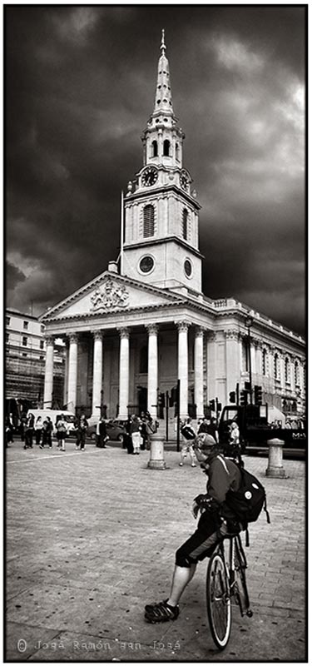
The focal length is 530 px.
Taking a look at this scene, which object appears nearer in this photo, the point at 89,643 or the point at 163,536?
the point at 89,643

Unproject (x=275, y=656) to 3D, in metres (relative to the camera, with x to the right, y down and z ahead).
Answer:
(0.97, 2.61, 4.26)

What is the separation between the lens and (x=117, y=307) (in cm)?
4966

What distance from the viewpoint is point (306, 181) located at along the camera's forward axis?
165 inches

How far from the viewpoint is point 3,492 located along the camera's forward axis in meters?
3.71

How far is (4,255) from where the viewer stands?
3.88 meters

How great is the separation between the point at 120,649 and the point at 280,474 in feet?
38.8

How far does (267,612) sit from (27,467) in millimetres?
12959

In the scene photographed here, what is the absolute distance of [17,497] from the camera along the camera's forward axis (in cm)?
1123

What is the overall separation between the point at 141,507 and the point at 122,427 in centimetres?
2560

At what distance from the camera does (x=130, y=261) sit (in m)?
56.4

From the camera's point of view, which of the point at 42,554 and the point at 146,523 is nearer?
the point at 42,554

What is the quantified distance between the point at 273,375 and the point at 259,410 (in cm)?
3497

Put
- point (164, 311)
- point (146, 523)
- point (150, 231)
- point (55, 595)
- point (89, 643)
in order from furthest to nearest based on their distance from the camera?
point (150, 231) → point (164, 311) → point (146, 523) → point (55, 595) → point (89, 643)

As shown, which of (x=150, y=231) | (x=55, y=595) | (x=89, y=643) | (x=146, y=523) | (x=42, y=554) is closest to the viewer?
(x=89, y=643)

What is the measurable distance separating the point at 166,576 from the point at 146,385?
4698 cm

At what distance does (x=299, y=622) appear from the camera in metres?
4.98

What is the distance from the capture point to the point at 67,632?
4559 mm

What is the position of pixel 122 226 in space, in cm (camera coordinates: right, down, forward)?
(-355, -1132, 5631)

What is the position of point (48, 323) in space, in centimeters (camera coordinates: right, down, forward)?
(-1098, -98, 5400)

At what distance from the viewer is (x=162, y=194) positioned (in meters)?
54.7

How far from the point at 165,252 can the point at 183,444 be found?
3558 cm

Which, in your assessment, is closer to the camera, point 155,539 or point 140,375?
point 155,539
